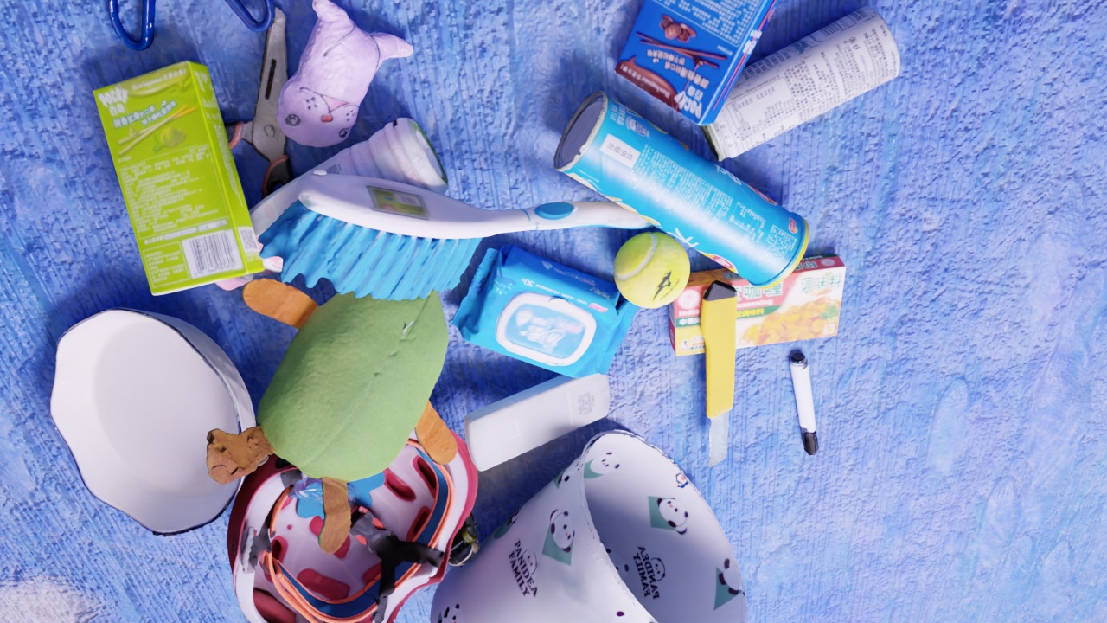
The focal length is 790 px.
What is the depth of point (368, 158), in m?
0.59
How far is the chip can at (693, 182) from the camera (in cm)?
64.4
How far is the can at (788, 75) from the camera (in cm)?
60.7
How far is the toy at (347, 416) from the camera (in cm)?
64.3
